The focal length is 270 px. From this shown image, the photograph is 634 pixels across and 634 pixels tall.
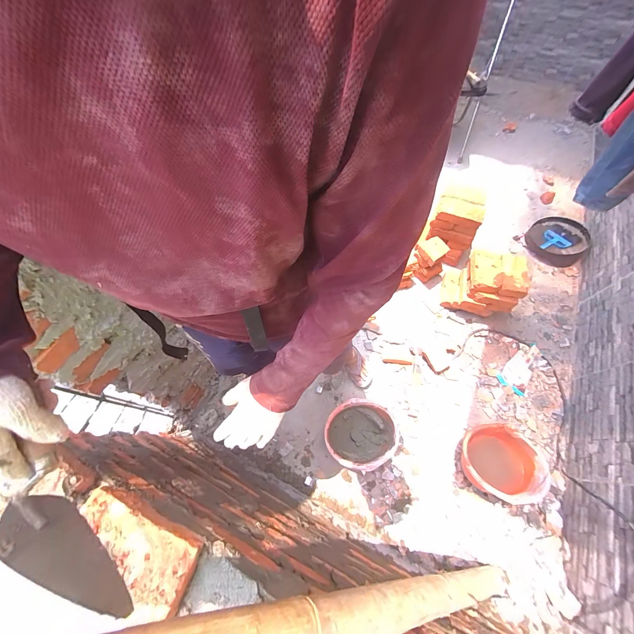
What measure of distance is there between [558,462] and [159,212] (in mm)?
1418

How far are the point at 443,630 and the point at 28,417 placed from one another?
0.82 m

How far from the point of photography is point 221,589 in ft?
1.32

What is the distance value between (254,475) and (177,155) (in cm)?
105.5

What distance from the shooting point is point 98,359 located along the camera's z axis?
0.60 meters

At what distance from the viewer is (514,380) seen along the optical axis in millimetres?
1159

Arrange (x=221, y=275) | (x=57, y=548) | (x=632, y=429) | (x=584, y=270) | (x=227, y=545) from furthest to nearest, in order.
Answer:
1. (x=584, y=270)
2. (x=632, y=429)
3. (x=227, y=545)
4. (x=57, y=548)
5. (x=221, y=275)

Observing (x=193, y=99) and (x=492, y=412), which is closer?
(x=193, y=99)

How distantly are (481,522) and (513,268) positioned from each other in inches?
38.57

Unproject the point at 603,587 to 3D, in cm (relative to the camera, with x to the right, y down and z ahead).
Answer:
(77.1, 72.6, 72.8)

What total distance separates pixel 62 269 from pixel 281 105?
23.1cm

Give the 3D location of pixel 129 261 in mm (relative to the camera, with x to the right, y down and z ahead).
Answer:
(-158, -47, 228)

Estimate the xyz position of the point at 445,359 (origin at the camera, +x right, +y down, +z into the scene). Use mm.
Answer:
(572, 188, 1209)

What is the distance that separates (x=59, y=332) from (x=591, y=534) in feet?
4.87

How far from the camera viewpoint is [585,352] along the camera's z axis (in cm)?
114.9

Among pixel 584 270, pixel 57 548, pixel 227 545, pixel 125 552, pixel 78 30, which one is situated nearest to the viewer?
pixel 78 30

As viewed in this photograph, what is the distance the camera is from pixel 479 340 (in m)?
1.26

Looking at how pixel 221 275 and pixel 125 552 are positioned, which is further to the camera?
pixel 125 552

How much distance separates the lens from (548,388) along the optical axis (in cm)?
114.5

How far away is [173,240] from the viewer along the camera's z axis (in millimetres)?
212

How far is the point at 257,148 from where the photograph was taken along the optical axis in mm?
148

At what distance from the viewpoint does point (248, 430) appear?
47.1 centimetres

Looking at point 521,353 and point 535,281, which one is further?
point 535,281
